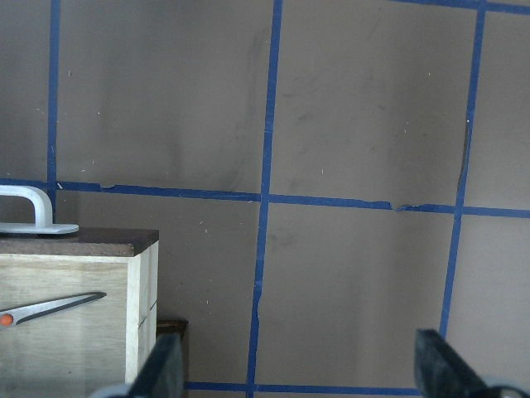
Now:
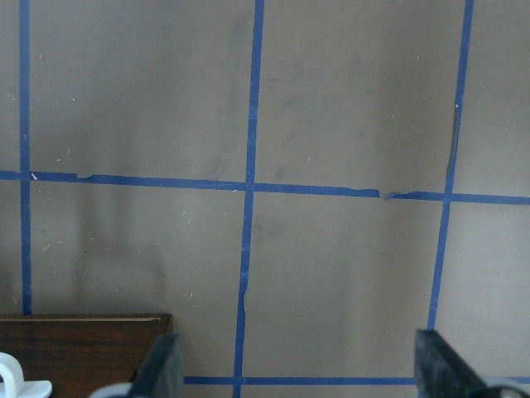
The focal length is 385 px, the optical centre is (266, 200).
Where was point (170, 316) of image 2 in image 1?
[186, 322]
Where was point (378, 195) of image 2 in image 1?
[389, 207]
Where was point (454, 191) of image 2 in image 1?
[465, 204]
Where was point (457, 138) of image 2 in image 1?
[468, 152]
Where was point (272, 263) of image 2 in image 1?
[286, 272]
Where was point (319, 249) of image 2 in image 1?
[331, 260]
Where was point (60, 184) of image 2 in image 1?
[84, 193]
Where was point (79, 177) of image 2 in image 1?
[102, 187]
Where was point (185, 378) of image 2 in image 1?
[198, 383]
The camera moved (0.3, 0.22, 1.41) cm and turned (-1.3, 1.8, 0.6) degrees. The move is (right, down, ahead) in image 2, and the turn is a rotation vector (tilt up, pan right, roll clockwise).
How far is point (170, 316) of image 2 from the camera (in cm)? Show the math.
In image 1: (186, 322)
Lens distortion: small
With the camera's turn undone = (186, 322) rotated by (1.3, -1.8, -0.6) degrees = (175, 314)
Disparity in x = 175 - 170 = 5 px, too small to triangulate
Estimated depth: about 44.9 cm
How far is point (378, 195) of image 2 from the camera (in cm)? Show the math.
In image 1: (389, 207)
Lens distortion: small
With the camera's turn undone = (389, 207) rotated by (1.3, -1.8, -0.6) degrees = (376, 197)
Disparity in x = 376 - 378 = -2 px, too small to triangulate
Estimated depth: about 45.2 cm
